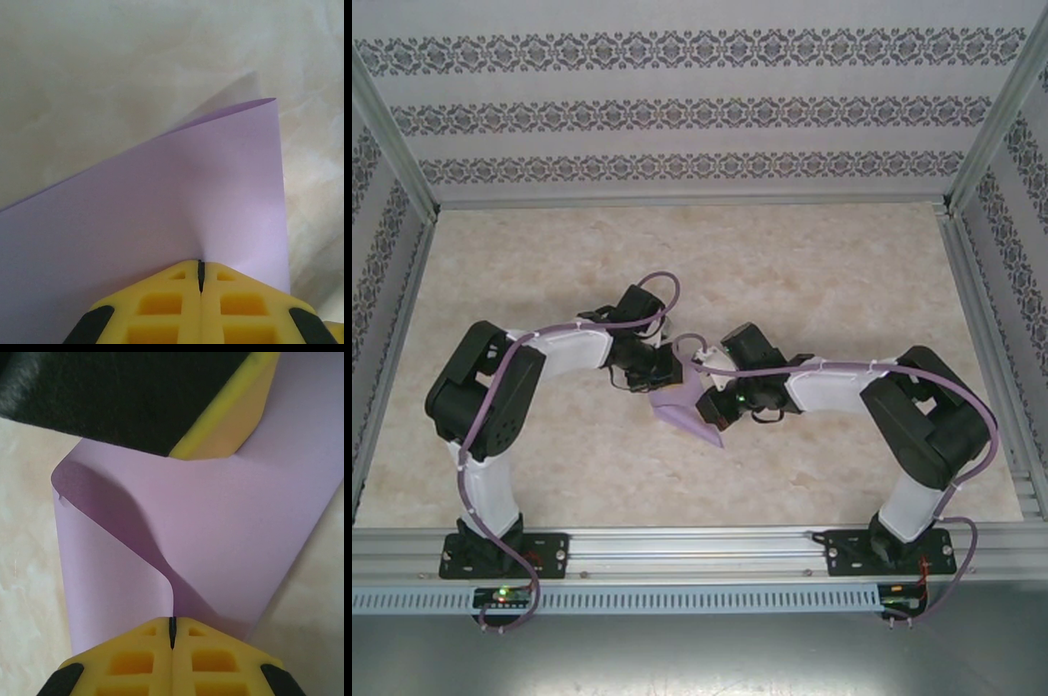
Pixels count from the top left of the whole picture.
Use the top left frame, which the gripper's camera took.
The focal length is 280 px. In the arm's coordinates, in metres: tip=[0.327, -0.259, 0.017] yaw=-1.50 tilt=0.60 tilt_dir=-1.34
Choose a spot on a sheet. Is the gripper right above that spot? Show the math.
Sheet: at (154, 200)
Where the gripper would land: (197, 273)
Offset right in the image: about -0.014 m
Offset up in the image: about 0.032 m
Image right, in the arm's axes = (cos(yaw), sin(yaw)) = (cos(-1.50), sin(-1.50)) = (0.071, -0.997)
Image up, in the arm's axes = (-sin(yaw), cos(yaw)) = (0.997, 0.071)
Move = offset right * image right + offset up * image up = -0.014 * (0.071, -0.997) + 0.032 * (0.997, 0.071) = (0.031, 0.016) m
Goal = tip + move = (0.327, -0.259) + (0.031, 0.016) = (0.358, -0.243) m
Distance to move = sqrt(0.031^2 + 0.016^2) = 0.035 m
Lined up (within 0.02 m)? 0.035 >= 0.02, so no
